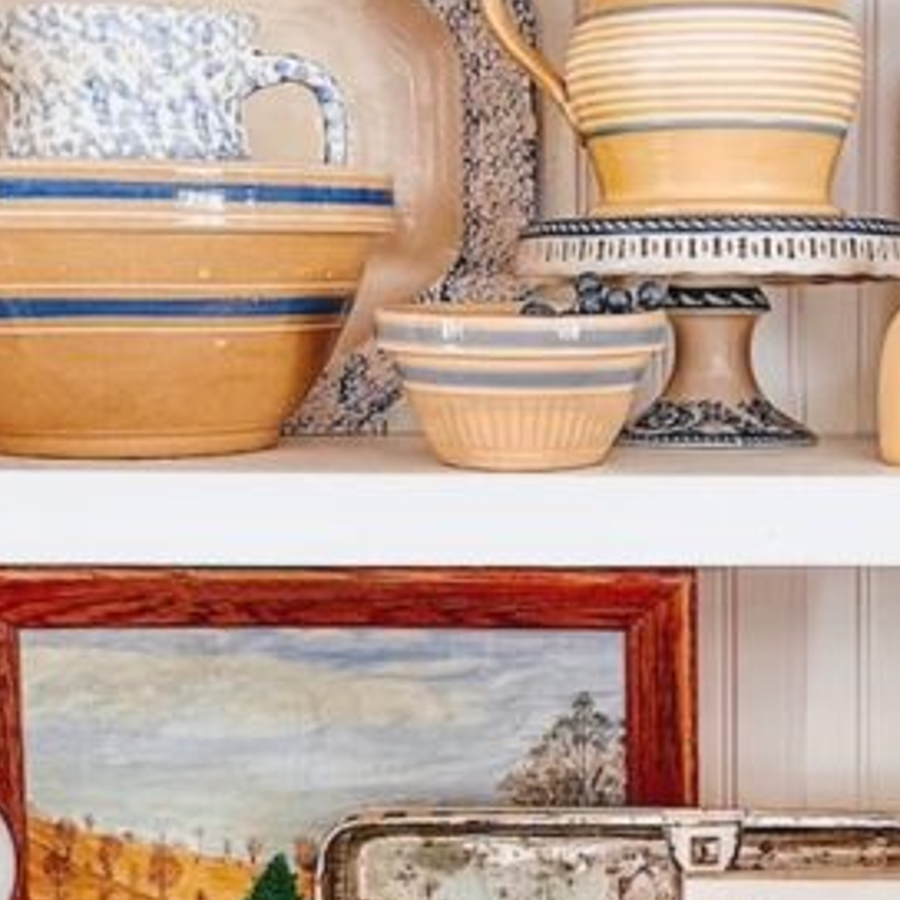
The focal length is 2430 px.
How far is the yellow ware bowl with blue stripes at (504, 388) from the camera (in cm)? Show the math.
Edge pixels: (376, 358), (667, 367)
Actual size ≈ 11.6 cm
Size in pixels = √((667 - 376)² + (367 - 358)²) = 291 px
Depth = focal length × actual size / size in pixels = 2430 × 11.6 / 291 = 96.9 cm
